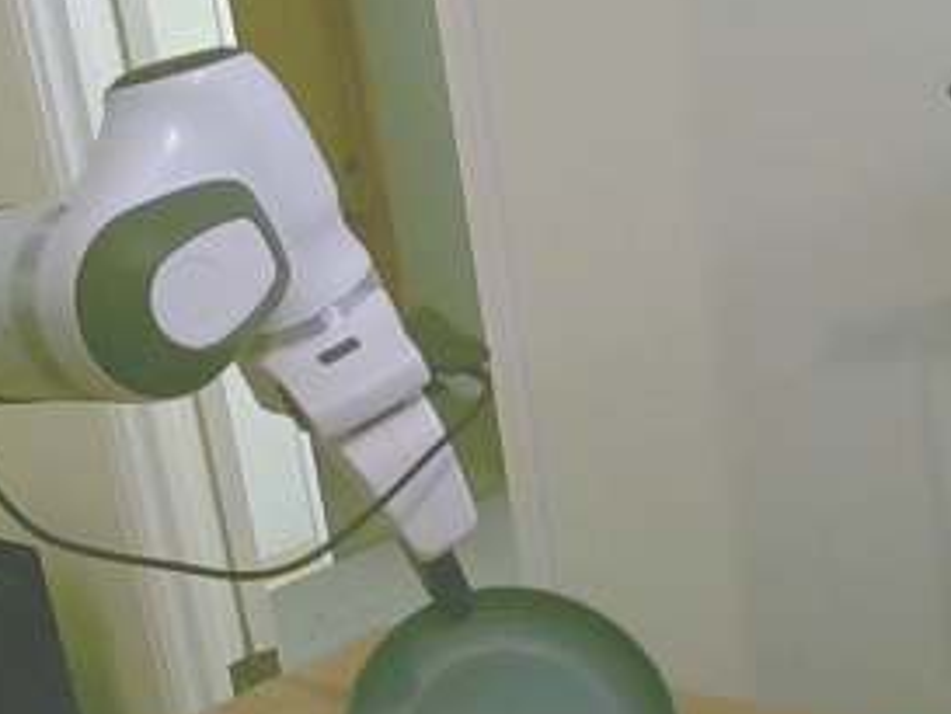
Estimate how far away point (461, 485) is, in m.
0.679
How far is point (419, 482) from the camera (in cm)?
66.8
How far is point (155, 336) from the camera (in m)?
0.583
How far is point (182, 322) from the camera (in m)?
0.591
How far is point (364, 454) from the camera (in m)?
0.658
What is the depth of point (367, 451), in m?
0.659
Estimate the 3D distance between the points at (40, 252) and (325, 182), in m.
0.142
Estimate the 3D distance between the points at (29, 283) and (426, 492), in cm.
20.4
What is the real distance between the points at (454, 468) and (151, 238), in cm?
18.2
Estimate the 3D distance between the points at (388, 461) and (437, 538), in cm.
4.8
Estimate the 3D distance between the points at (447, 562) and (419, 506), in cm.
12.4
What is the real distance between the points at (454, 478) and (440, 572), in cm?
13.0
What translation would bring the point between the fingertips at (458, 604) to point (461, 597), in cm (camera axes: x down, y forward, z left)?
-0.5, -1.1, -0.3
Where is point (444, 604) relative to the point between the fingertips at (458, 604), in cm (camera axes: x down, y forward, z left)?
-0.1, -1.5, 0.7
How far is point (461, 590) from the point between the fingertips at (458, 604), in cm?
1.7
